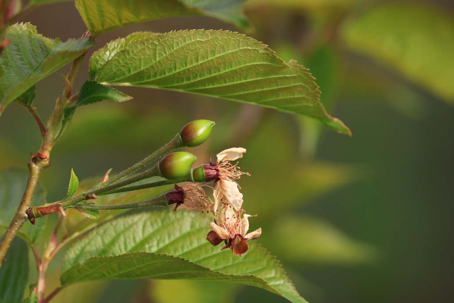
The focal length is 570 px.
Measured from the camera, the farther of the cluster of stamen seen at (230, 171) and the green unripe cherry seen at (176, 165) is the cluster of stamen.
Lengthwise, the green leaf underside seen at (217, 72) comes in at around 6 cm.
